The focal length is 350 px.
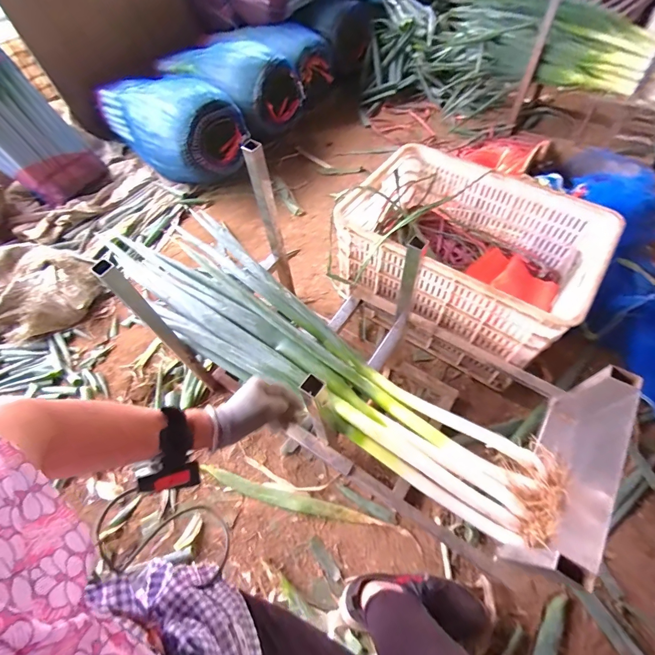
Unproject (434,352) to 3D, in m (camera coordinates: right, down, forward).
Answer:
(0.269, 0.062, 0.884)

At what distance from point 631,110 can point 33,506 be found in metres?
1.794

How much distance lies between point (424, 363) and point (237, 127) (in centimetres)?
94.1

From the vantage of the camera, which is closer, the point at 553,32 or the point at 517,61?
the point at 553,32

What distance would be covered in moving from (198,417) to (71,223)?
1.119 meters

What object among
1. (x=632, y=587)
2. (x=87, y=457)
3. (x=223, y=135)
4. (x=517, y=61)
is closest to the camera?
(x=87, y=457)

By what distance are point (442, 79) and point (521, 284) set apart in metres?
1.160

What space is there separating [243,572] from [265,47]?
4.920ft

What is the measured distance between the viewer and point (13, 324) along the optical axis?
37.29 inches

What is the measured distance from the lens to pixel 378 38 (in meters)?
1.437

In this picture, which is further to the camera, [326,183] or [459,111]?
[459,111]

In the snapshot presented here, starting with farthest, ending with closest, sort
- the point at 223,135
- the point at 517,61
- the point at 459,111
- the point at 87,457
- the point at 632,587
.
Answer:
the point at 459,111
the point at 517,61
the point at 223,135
the point at 632,587
the point at 87,457

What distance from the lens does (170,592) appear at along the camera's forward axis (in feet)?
1.128

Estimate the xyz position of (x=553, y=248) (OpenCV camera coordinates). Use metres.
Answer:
(0.543, -0.190, 0.846)

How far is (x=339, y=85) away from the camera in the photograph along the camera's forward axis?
1472 mm

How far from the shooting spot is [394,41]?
57.98 inches

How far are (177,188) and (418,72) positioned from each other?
1.095m

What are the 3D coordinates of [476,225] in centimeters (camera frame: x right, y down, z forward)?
(39.4, -27.0, 92.9)

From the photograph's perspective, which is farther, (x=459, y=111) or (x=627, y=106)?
(x=459, y=111)

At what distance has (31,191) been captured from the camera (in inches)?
46.27

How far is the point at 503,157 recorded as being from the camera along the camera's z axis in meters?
1.150

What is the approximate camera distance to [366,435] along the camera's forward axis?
0.605m

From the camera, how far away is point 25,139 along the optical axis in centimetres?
135.2
